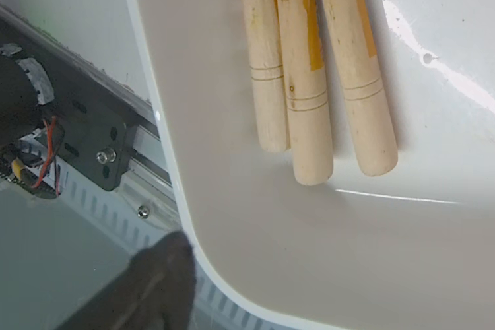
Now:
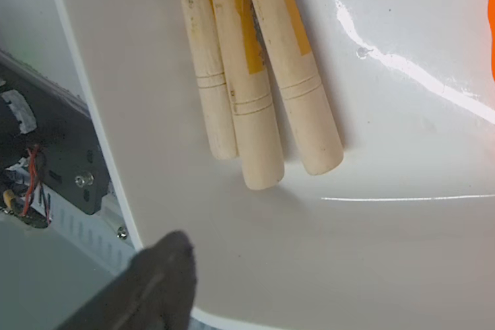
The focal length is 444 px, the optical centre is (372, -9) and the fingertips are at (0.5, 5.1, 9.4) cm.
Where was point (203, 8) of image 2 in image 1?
out of view
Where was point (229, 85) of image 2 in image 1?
[287, 80]
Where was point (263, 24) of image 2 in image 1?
[332, 23]
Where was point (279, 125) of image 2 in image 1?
[332, 123]
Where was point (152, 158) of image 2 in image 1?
[206, 148]
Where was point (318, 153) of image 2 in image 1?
[378, 155]
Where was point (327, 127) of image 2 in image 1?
[386, 130]
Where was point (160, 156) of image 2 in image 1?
[213, 146]
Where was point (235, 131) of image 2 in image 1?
[289, 125]
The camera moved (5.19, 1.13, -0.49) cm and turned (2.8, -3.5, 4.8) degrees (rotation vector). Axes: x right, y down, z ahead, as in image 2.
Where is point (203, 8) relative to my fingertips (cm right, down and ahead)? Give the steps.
In image 1: out of view, so can't triangulate
Depth ≈ 24.4 cm
Right of the camera = (x − centre x) × depth / focal length = (203 − 372) × 24.4 / 444 = -9.3 cm
Down from the camera = (y − centre y) × depth / focal length = (8 − (-9)) × 24.4 / 444 = 0.9 cm
From the fingertips = (right, down, depth) − fingertips = (-9.3, 0.9, 24.4) − (0.5, 5.1, 9.4) = (-9.8, -4.2, 15.0) cm
Is that point where the fingertips would close? no
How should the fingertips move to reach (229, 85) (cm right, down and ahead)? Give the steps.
In image 1: (287, 80)
Lens distortion: small
Corrected for the turn = (287, 80) rotated by (-2.8, 3.5, -4.8) degrees = (323, 108)
Disparity in x = 323 − 229 = 94 px
Pixels from centre = 323 − 372 = -49 px
Depth = (focal length × move right − pixels from centre × move ahead) / disparity = (444 × 5.19 − (-49) × (-0.49)) / 94 = (2304.36 − 24.01) / 94 = 2280.35 / 94 = 24.3 cm
Right of the camera ≈ -7.9 cm
Down from the camera ≈ 4.8 cm
From the fingertips = (right, down, depth) − fingertips = (-7.9, 4.8, 24.3) − (0.5, 5.1, 9.4) = (-8.4, -0.3, 14.9) cm
Is that point where the fingertips would close? no
